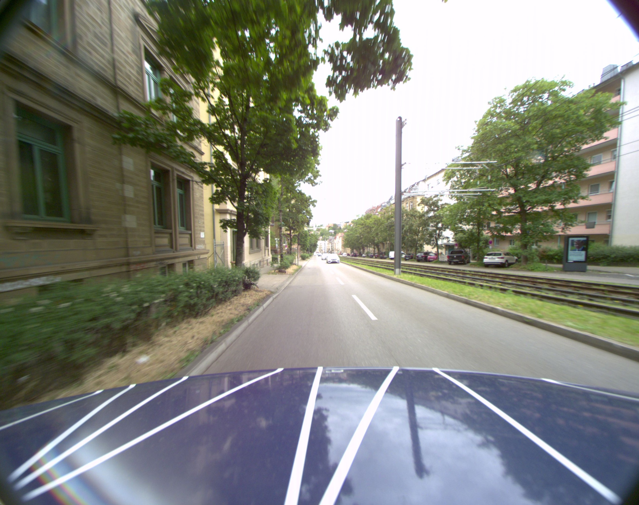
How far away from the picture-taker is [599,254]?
18.8m

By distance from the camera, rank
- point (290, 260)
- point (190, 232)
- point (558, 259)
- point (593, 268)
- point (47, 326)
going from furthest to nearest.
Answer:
point (558, 259) > point (593, 268) > point (290, 260) > point (190, 232) > point (47, 326)

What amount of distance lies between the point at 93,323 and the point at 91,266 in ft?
14.3

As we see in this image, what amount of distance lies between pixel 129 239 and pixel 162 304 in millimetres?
4436

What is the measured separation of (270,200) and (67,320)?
6.63m

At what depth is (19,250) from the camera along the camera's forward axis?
160 inches

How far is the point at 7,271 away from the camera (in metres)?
3.88

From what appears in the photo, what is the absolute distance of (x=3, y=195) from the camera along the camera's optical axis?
3851 millimetres

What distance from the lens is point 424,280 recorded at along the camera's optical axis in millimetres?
11796

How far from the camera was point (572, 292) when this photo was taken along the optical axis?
27.3 ft

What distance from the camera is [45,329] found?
2019 mm

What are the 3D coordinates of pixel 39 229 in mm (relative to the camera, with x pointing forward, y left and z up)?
(4536, 5694, 515)

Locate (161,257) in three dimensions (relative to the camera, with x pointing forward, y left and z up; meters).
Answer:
(7.73, 5.49, -0.09)

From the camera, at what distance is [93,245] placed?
541cm

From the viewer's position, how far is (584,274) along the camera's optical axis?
16.0 metres

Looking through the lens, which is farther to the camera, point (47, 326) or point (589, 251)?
point (589, 251)

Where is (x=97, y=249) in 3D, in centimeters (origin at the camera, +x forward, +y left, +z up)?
(549, 547, 14)

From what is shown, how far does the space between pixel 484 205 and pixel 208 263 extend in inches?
919

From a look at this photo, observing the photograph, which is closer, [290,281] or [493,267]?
[290,281]

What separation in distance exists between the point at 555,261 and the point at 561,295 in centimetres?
2131

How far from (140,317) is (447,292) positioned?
8582 mm

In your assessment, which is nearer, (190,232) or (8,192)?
(8,192)

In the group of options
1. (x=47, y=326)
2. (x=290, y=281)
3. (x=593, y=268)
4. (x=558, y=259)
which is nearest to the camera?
(x=47, y=326)
